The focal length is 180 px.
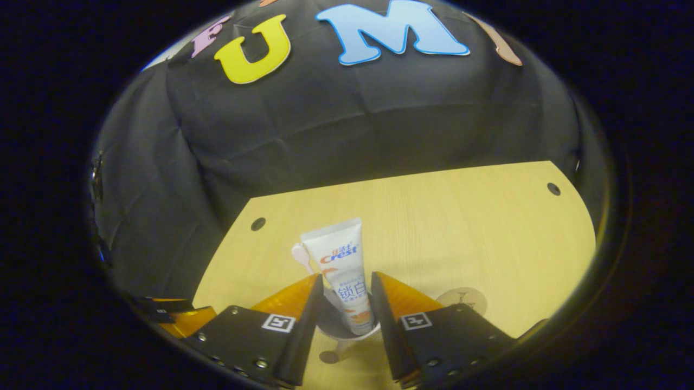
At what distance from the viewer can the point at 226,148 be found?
1.734 ft

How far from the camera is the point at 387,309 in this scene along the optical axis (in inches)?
3.23

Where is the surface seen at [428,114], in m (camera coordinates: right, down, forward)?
(0.216, -0.258, 0.376)

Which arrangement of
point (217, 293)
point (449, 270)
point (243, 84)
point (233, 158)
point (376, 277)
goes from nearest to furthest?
point (376, 277)
point (449, 270)
point (217, 293)
point (243, 84)
point (233, 158)

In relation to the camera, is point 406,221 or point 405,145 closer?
point 406,221

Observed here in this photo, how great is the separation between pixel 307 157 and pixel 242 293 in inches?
18.96

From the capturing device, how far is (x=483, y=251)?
0.210 meters

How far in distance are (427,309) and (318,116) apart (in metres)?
0.513

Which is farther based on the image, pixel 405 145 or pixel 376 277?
pixel 405 145

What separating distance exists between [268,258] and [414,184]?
41.5cm

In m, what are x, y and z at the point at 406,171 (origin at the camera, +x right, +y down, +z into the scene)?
(0.184, -0.099, 0.510)

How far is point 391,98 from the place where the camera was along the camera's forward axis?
36.8 cm

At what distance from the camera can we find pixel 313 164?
54.8 centimetres

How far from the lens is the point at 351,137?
47.0cm

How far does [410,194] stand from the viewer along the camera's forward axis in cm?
39.3

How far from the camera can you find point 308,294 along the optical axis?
0.099 m

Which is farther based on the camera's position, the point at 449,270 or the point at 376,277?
the point at 449,270

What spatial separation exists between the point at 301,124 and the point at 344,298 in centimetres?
50.0

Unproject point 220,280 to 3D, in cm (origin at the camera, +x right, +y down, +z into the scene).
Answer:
(-35.5, 25.9, 33.7)

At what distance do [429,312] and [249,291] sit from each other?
0.381 metres

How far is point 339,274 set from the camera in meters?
0.113

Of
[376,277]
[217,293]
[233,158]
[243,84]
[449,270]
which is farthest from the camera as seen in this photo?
[233,158]

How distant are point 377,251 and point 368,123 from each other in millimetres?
368
